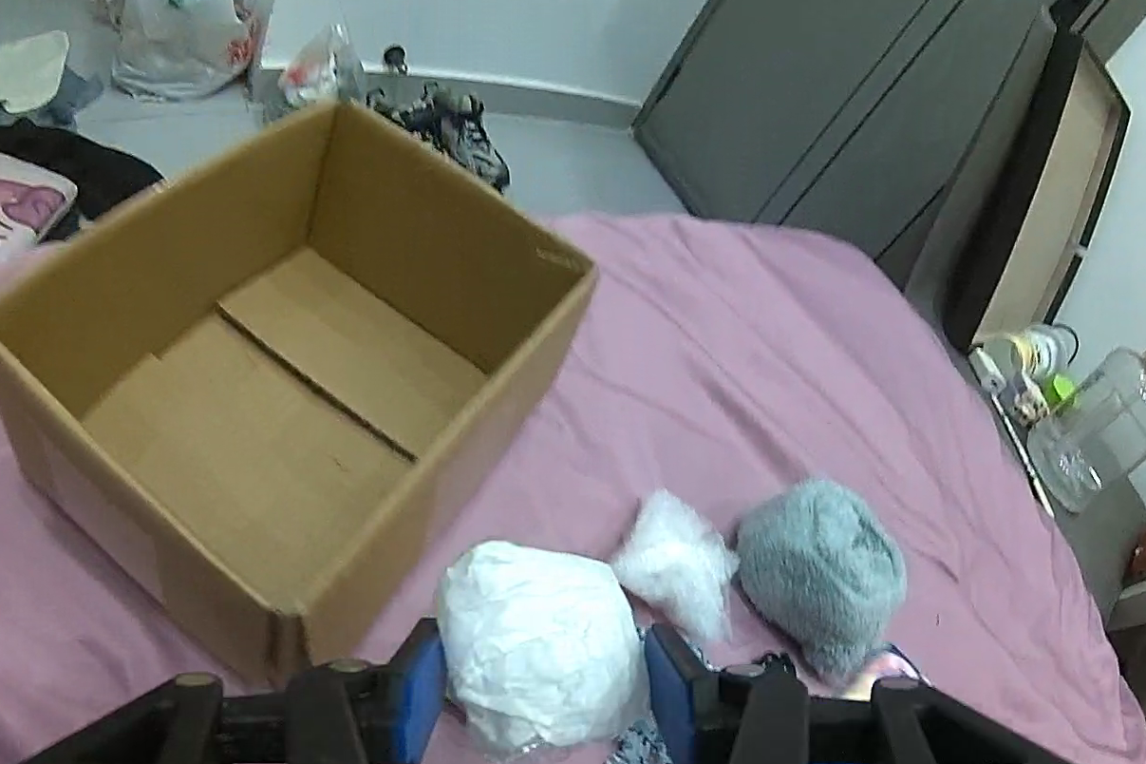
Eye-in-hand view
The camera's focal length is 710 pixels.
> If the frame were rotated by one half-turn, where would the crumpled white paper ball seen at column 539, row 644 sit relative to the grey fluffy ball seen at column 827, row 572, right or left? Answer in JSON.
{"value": "right"}
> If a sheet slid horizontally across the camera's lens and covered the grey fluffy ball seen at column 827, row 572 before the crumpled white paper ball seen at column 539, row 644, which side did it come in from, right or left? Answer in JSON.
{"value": "right"}
